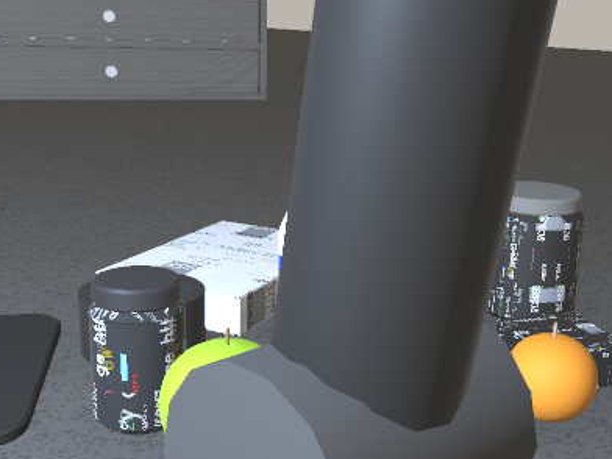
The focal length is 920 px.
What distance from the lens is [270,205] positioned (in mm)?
1226

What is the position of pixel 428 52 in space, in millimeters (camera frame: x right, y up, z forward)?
(34, 49, 256)

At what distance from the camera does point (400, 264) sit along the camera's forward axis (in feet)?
0.914

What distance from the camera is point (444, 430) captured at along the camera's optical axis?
0.312 metres

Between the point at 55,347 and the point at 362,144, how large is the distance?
52.4cm

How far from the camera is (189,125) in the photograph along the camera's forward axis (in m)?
1.873

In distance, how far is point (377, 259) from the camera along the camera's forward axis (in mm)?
280

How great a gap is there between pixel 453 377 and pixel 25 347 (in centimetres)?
48.8

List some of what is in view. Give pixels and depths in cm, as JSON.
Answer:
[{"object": "jar", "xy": [539, 252], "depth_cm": 78.3}]

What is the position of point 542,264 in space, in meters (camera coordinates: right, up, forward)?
(0.205, -0.030, 0.786)

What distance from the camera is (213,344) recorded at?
55.5 centimetres

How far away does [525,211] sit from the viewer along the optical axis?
782 millimetres

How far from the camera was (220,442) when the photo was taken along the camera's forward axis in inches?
12.53
